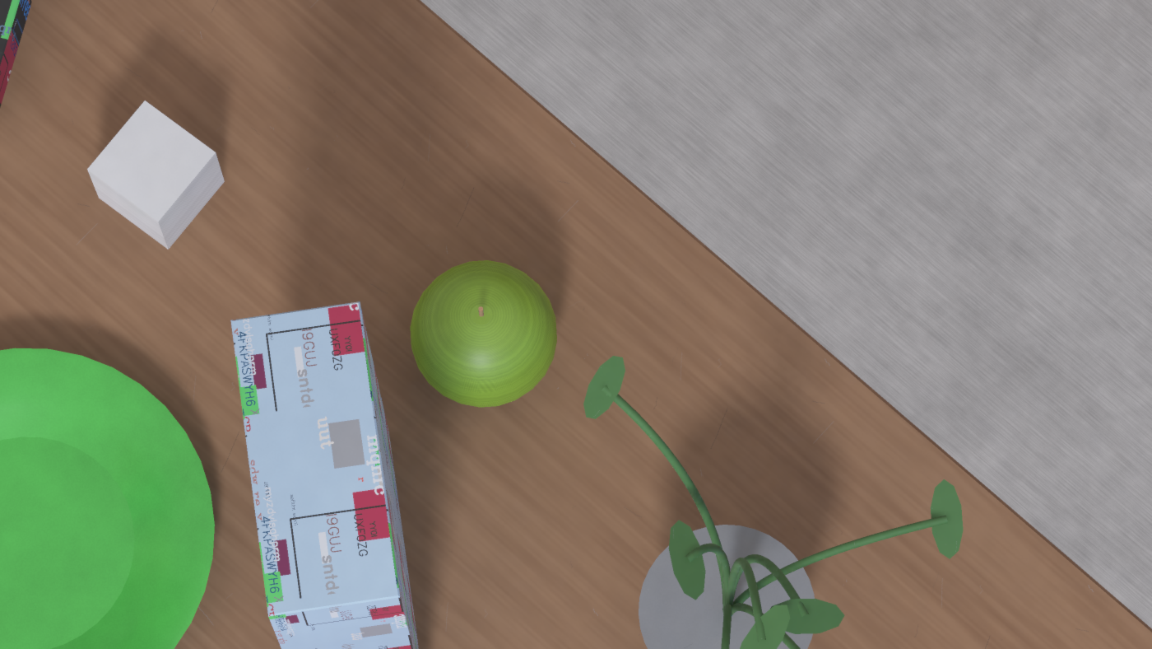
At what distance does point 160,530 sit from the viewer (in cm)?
212.9

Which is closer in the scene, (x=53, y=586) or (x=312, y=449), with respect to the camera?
(x=312, y=449)

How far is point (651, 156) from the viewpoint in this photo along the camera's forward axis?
2.978 metres

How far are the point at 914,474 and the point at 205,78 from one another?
44.5 cm

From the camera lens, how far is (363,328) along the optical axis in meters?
1.917

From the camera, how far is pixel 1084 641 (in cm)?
211.6

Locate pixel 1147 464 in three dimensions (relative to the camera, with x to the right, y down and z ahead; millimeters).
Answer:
(412, 101, 2907)

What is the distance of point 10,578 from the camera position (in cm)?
212.8

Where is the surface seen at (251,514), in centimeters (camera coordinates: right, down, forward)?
(-17.2, 10.1, 214.1)

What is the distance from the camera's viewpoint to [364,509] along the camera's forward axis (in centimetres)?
189.1

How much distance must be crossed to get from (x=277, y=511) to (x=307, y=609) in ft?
0.161

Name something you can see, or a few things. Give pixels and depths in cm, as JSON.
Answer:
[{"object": "box", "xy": [323, 481], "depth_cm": 189.5}]

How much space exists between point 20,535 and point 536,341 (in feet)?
0.964

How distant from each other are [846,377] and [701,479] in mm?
96

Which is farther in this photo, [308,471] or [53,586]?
[53,586]

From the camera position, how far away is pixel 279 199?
2.190 metres

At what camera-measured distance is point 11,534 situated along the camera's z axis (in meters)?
2.135
